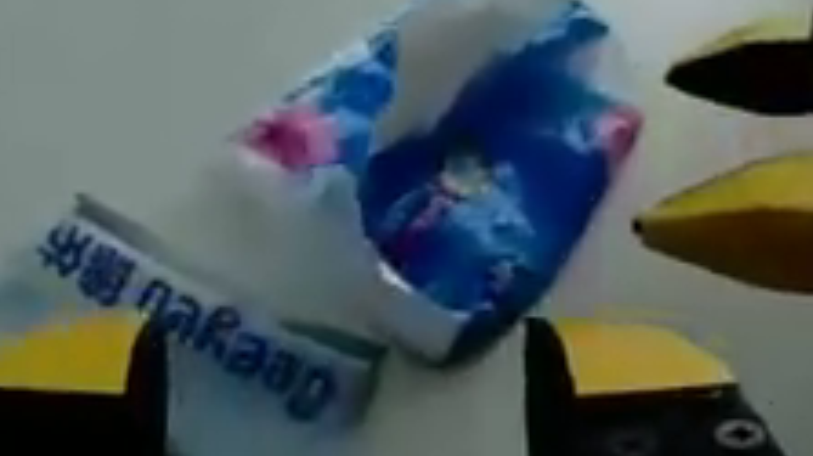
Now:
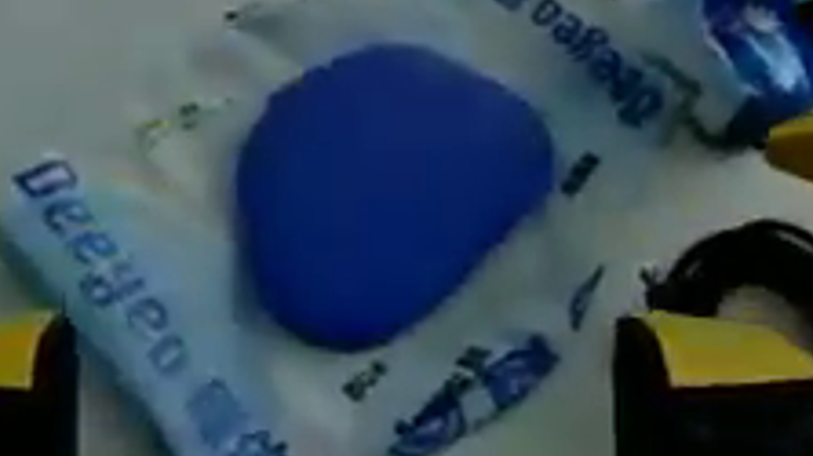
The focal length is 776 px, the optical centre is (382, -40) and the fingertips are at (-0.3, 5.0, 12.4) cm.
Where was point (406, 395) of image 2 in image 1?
out of view
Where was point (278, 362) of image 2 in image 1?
out of view
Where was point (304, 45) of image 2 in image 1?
out of view
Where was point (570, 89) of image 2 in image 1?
[216, 388]
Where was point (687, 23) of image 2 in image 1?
[348, 251]
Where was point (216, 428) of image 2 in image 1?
out of view
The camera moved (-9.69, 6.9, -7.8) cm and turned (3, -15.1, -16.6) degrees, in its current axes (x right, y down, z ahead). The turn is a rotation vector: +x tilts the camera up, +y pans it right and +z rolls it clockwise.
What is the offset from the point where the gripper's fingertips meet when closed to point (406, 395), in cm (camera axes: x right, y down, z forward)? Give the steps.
In image 1: out of view, so can't triangulate
Estimated depth: about 17.2 cm
Right of the camera: about 0.6 cm
Down from the camera: about 10.8 cm
Offset = (right, down, depth) - fingertips = (0.6, 10.8, 17.2) - (-0.3, 5.0, 12.4) = (0.9, 5.8, 4.8) cm
Between the fingers? no
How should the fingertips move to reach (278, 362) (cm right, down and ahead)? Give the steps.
In image 1: out of view, so can't triangulate
Estimated depth: about 16.7 cm
Right of the camera: about -2.5 cm
Down from the camera: about 9.6 cm
Offset = (right, down, depth) - fingertips = (-2.5, 9.6, 16.7) - (-0.3, 5.0, 12.4) = (-2.2, 4.6, 4.3) cm
Between the fingers? no
